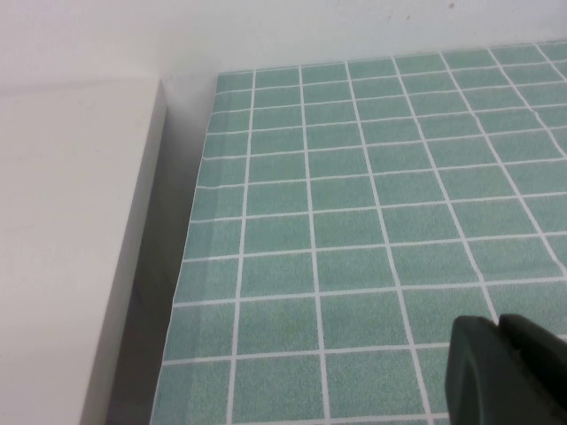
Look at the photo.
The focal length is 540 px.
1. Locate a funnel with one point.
I don't see any funnel in this image.
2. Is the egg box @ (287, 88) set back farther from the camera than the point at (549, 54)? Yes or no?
I'd need a view that shows the egg box, and this one doesn't.
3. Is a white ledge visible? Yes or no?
Yes.
